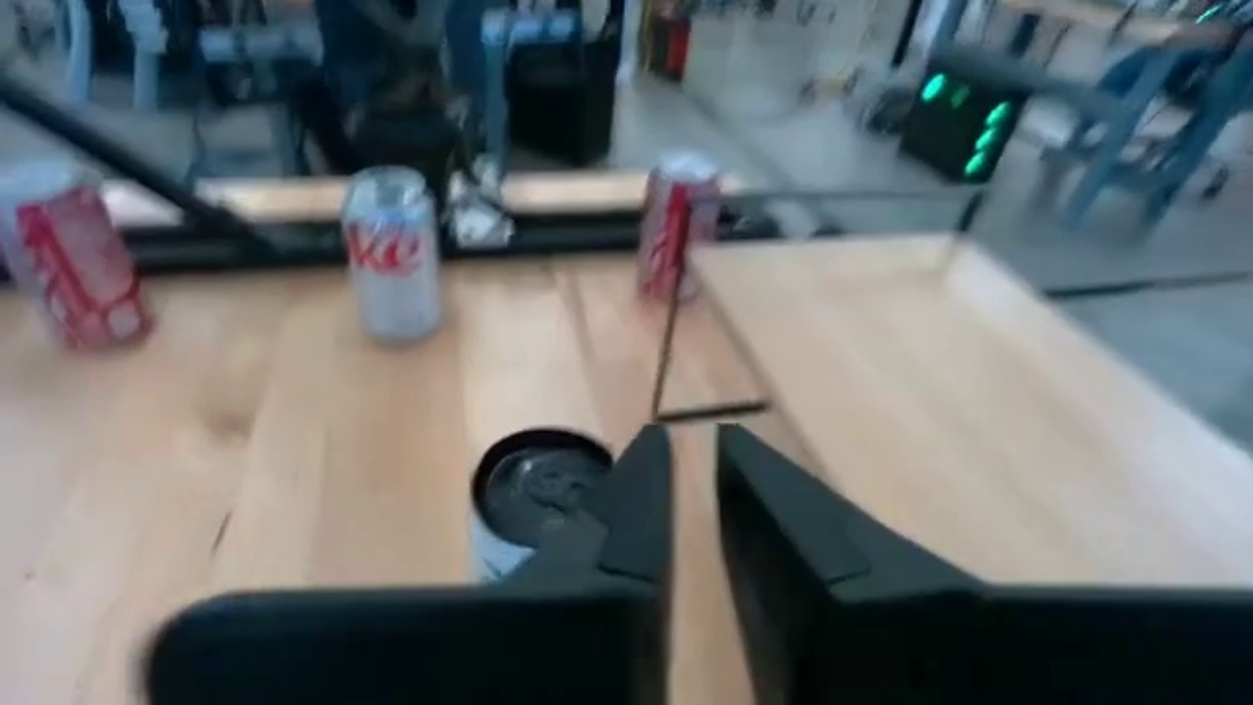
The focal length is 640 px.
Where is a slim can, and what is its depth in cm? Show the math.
Pixel: (676, 224)
Endpoints: (668, 296), (689, 152)
Apparent size = sqrt((689 - 668)**2 + (296 - 152)**2) = 146 px
Physical size ~ 12.7 cm
Distance from the camera = focal length * physical size / apparent size = 640 * 12.7 / 146 = 55.7 cm
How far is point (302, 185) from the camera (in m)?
0.715
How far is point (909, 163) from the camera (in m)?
3.318
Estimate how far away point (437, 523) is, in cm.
38.6
